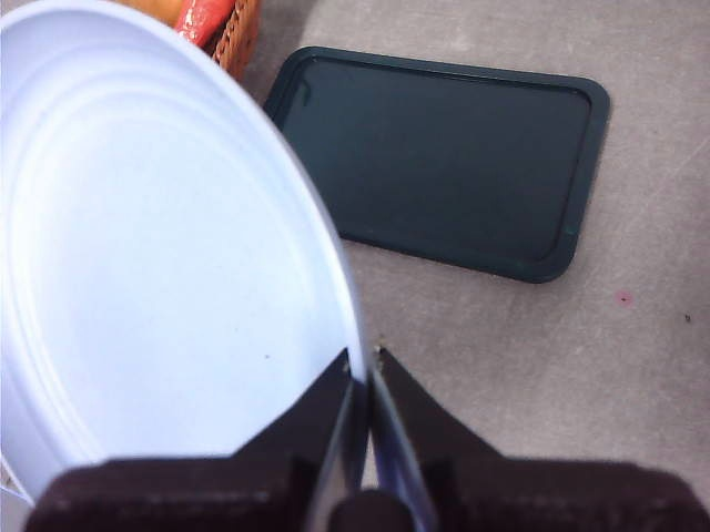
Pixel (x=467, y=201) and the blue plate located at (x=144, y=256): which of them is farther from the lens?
pixel (x=467, y=201)
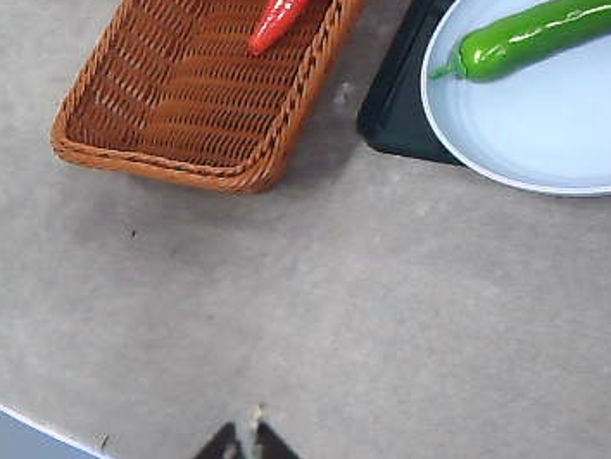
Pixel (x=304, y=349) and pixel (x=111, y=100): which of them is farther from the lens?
pixel (x=111, y=100)
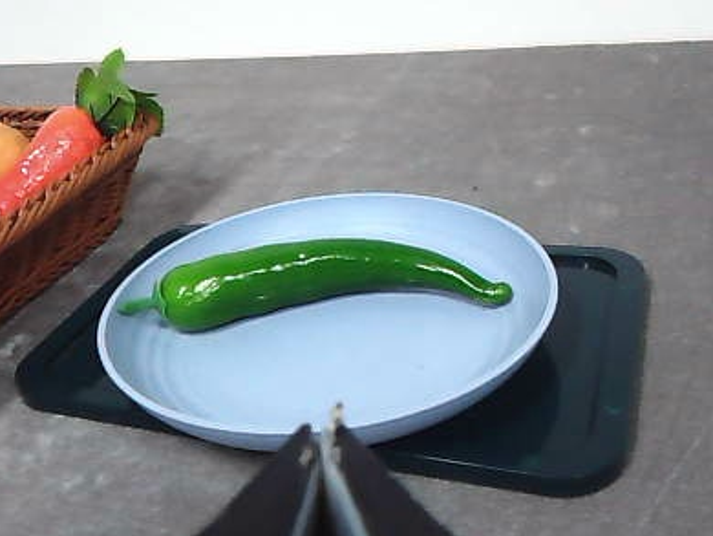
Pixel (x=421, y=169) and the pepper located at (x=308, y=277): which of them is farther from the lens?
pixel (x=421, y=169)
